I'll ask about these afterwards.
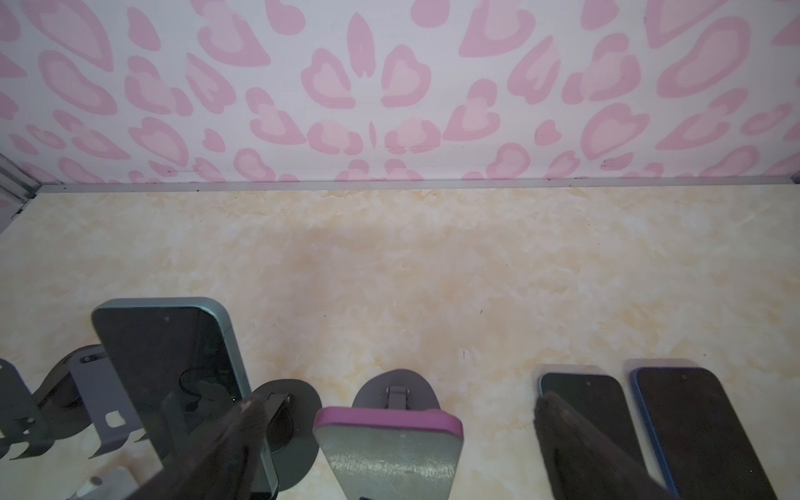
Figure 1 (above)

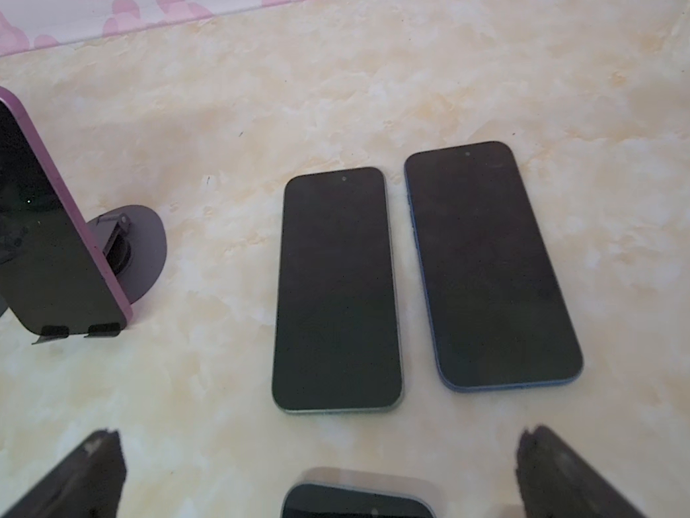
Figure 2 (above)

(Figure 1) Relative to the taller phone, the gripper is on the right.
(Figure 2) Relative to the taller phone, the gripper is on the left.
